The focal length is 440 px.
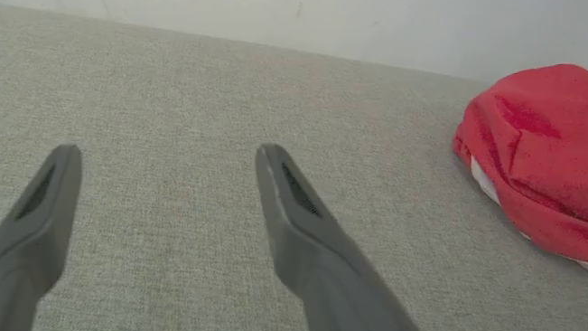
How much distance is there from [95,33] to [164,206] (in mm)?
238

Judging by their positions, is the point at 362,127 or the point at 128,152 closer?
the point at 128,152

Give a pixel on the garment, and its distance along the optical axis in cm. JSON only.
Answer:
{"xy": [583, 167], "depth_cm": 27.9}

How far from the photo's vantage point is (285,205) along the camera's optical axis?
92mm

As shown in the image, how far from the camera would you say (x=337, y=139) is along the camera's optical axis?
32.4 cm

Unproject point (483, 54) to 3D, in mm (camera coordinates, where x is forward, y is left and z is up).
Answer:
(704, -267, 161)

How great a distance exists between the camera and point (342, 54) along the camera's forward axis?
66.6 cm

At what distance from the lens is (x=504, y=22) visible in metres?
0.676

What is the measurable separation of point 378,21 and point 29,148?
1.724 ft

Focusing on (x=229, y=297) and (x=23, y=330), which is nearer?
(x=23, y=330)

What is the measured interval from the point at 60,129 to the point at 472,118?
27.2 centimetres

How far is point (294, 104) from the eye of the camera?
13.80 inches

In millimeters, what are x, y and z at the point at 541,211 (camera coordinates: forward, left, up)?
(278, -131, -24)

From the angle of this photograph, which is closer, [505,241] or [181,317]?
[181,317]

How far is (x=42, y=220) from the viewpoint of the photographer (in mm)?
74

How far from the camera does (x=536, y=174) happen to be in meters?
0.279

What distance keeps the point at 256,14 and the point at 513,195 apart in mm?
424

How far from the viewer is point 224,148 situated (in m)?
0.279
